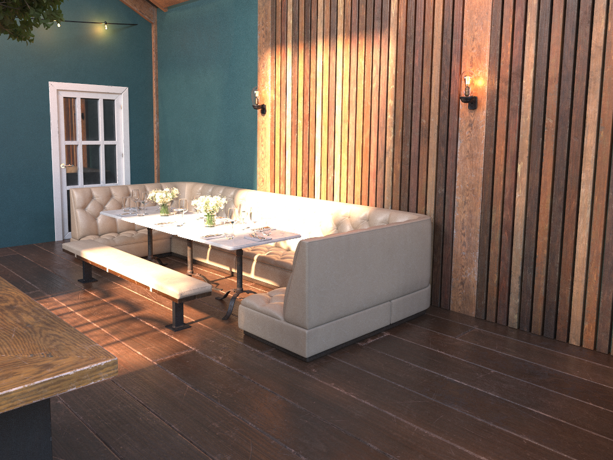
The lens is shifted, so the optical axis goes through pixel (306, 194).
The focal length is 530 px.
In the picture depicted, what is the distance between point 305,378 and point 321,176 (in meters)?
2.77

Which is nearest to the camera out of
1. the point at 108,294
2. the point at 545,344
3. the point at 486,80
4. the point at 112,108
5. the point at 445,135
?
the point at 545,344

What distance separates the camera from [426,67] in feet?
15.6

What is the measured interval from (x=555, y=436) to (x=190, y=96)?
20.7 feet

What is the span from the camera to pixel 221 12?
6.98m

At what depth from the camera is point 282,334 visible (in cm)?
375

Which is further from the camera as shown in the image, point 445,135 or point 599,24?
point 445,135

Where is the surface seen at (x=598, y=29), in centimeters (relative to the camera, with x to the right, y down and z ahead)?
(207, -117, 375)

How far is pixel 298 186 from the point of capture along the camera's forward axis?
19.9 feet

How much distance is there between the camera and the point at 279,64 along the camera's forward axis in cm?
615

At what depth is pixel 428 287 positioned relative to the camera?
464 cm

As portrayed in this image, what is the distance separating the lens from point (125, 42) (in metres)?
7.91

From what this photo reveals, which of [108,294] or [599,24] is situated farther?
[108,294]

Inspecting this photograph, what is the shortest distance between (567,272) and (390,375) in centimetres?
164

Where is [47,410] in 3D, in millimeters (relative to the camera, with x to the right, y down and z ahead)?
(-674, 563, 1378)

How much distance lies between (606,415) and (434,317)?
1702mm

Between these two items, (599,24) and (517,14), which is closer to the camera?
(599,24)

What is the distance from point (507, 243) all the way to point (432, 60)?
1736mm

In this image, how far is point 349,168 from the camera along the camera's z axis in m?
5.50

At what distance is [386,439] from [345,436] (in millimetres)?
211

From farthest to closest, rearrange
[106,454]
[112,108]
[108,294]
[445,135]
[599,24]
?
[112,108] → [108,294] → [445,135] → [599,24] → [106,454]

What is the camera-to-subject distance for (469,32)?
446 cm

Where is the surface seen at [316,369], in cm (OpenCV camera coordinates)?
(7, 118, 355)
